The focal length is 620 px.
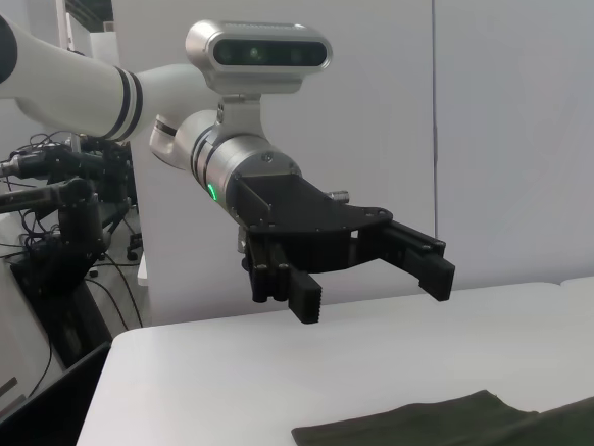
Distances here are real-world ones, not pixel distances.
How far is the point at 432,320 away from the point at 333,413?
0.240 m

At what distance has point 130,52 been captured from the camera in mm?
745

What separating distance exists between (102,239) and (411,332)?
39.04 inches

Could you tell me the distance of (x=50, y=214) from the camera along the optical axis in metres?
1.522

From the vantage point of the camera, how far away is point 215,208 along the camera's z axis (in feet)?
2.669

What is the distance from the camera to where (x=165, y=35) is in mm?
745

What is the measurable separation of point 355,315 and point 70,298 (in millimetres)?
1123

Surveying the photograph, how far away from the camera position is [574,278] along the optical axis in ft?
2.938

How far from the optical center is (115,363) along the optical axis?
0.700m

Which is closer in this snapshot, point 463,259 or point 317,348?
point 317,348

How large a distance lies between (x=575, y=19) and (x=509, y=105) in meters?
0.133

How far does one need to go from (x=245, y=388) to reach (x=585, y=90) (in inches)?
23.24

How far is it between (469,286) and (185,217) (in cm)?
40.9

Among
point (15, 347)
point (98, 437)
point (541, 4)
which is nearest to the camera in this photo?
point (98, 437)

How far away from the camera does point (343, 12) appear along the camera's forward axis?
762mm

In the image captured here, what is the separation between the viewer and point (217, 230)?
822 millimetres

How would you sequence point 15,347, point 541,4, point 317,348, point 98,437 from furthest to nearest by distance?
point 15,347
point 541,4
point 317,348
point 98,437

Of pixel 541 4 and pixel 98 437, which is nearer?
pixel 98 437

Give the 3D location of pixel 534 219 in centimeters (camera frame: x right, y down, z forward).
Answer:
(33.1, -0.4, 86.8)

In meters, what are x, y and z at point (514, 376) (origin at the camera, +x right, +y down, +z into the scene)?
(0.212, 0.149, 0.607)

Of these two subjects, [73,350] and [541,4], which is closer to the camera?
[541,4]

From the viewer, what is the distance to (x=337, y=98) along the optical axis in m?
0.789

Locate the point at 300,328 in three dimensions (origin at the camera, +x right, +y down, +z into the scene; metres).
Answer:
(0.004, 0.130, 0.761)
